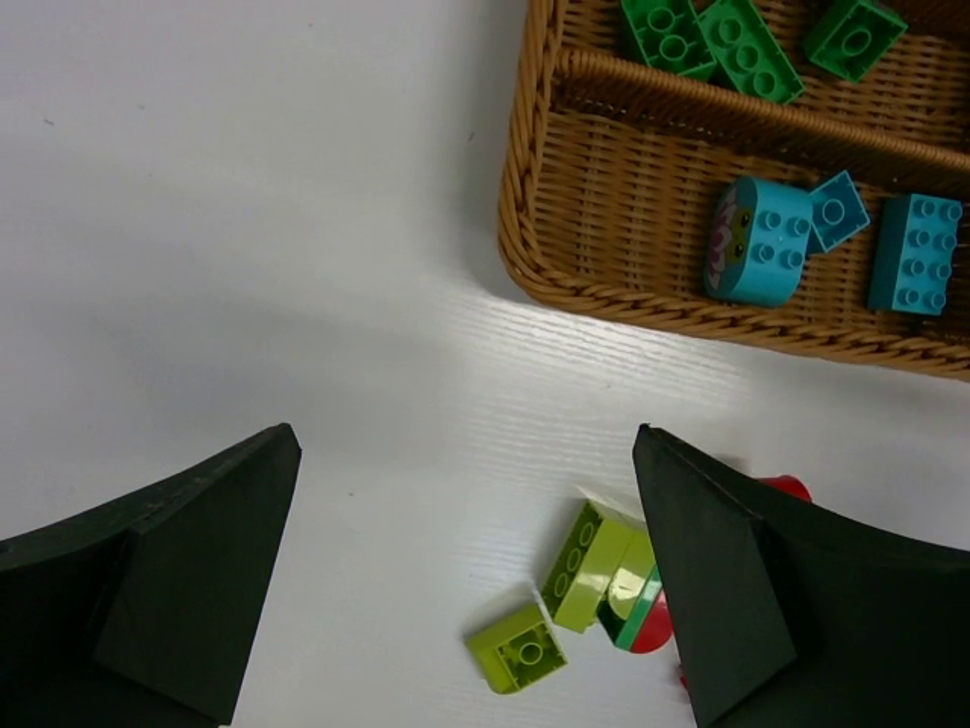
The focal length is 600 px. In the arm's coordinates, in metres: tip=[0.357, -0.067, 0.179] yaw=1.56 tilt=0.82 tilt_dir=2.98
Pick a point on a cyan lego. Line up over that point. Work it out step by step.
Cyan lego: at (917, 235)
Spot straight below the gripper: (424, 379)
Offset right in the image: about 0.264 m
Offset up in the image: about 0.076 m
Image right, in the arm's axes = (cos(yaw), sin(yaw)) = (cos(1.56), sin(1.56)) = (0.011, 1.000)
Image up, in the arm's axes = (-sin(yaw), cos(yaw)) = (-1.000, 0.011)
Move = offset right * image right + offset up * image up = 0.264 * (0.011, 1.000) + 0.076 * (-1.000, 0.011) = (-0.073, 0.265) m
Goal = tip + move = (0.357, -0.067) + (-0.073, 0.265) = (0.284, 0.198) m
Length of the move = sqrt((-0.073)^2 + 0.265^2) = 0.275 m
Lined up to begin with (within 0.02 m)? 0.275 >= 0.02, so no
